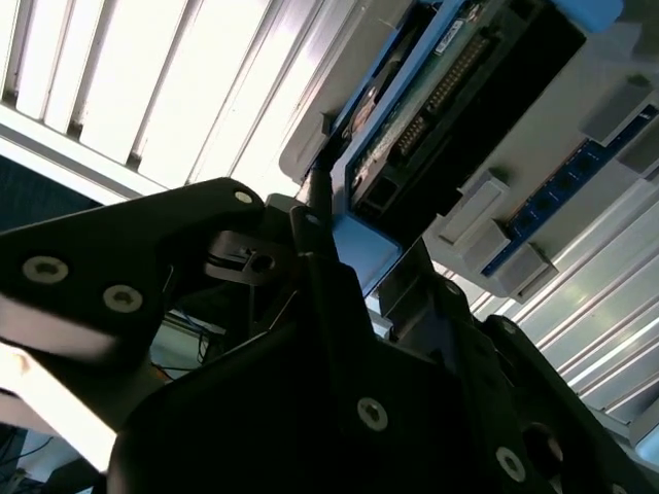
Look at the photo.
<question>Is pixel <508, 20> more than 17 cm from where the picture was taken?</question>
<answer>no</answer>
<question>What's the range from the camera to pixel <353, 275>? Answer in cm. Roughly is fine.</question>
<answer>about 10 cm</answer>
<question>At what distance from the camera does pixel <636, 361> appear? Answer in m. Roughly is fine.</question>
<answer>about 0.36 m</answer>
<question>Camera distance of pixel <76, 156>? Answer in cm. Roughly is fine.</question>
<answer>about 27 cm</answer>
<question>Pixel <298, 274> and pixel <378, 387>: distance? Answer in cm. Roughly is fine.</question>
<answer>about 3 cm</answer>
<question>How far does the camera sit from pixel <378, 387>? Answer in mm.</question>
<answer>about 72 mm</answer>
